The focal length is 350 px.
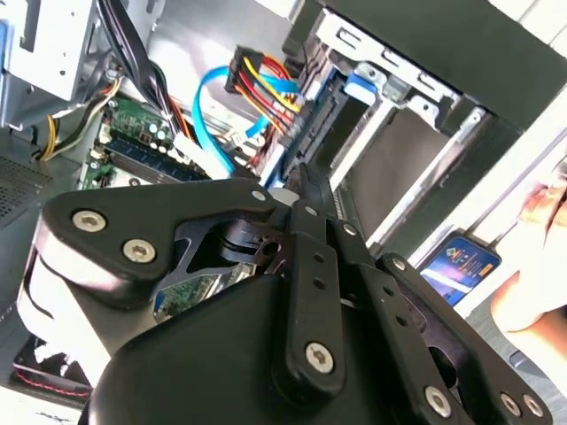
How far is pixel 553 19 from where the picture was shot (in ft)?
1.00

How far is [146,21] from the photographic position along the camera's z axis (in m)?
0.26

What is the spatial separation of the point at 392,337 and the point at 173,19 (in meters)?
0.33

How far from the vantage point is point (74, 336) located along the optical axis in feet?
0.22

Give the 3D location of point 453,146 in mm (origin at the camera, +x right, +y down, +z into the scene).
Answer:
(93, -35, 190)

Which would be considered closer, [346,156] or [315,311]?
[315,311]

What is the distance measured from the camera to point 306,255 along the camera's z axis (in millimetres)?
91

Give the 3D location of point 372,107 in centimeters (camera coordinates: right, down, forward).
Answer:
(5.0, -5.8, 19.6)

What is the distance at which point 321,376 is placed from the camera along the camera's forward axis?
6.1 centimetres

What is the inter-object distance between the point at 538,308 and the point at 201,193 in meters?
0.56

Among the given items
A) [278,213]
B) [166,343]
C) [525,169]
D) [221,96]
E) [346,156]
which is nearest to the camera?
[166,343]

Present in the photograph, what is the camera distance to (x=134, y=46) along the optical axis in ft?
0.69

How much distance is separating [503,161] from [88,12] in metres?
0.39

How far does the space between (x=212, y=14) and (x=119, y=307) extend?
307mm

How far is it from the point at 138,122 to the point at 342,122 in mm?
227

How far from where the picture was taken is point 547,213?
0.36 m

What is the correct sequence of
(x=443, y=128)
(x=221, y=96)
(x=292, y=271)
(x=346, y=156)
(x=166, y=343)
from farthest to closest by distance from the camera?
(x=221, y=96) → (x=346, y=156) → (x=443, y=128) → (x=292, y=271) → (x=166, y=343)

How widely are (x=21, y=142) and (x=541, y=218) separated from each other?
54.9cm

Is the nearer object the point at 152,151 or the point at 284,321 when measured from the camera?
the point at 284,321

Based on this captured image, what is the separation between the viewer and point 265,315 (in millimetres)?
77

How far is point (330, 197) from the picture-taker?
144 mm

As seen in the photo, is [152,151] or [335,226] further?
[152,151]

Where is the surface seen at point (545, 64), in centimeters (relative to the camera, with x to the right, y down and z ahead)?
(12.4, -6.9, 16.3)
